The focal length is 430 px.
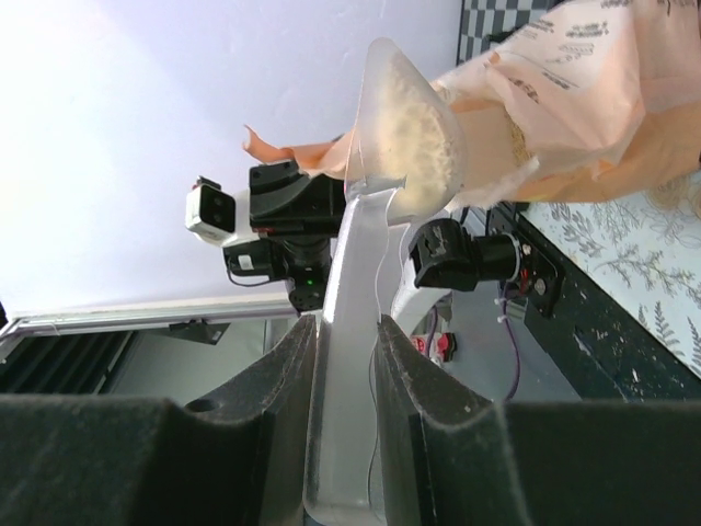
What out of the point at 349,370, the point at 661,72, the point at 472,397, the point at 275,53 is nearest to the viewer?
the point at 472,397

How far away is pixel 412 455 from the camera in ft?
0.201

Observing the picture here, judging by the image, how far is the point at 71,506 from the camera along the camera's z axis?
0.097ft

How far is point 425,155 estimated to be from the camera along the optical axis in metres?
0.173

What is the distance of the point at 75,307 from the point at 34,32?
1.722 ft

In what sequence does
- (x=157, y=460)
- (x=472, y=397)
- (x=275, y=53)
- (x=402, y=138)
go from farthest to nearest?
(x=275, y=53) → (x=402, y=138) → (x=472, y=397) → (x=157, y=460)

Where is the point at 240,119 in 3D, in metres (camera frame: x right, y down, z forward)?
(-0.194, -0.260, 0.755)

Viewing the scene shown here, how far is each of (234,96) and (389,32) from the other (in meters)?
0.281

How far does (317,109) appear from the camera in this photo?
75.7 centimetres

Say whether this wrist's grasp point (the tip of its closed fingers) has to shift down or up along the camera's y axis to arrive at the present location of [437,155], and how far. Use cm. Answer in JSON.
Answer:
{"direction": "up", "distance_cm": 6.4}

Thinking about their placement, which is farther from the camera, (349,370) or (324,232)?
(324,232)

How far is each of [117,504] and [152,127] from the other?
83.4 cm

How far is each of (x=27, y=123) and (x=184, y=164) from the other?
26.2cm

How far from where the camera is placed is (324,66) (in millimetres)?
724

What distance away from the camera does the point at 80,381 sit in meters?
3.227

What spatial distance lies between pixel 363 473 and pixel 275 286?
827 millimetres

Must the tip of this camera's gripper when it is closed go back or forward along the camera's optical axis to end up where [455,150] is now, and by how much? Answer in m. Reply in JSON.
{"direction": "forward", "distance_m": 0.024}

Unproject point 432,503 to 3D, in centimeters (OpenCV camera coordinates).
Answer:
(1.2, 3.3, 6.1)

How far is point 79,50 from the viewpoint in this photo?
68.2 cm

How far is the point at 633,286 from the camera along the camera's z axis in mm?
364

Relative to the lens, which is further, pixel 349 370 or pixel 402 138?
pixel 402 138

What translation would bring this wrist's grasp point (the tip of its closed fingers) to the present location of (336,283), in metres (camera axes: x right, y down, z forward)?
(-0.003, -0.014, 0.000)

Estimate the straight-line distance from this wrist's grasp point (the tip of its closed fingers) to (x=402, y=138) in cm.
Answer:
8.0

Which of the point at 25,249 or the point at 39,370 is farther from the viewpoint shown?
the point at 39,370

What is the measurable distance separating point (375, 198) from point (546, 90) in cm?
12.0

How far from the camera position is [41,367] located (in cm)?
296.9

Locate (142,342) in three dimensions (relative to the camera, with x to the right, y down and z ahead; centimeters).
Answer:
(-183.2, 65.7, 377.0)
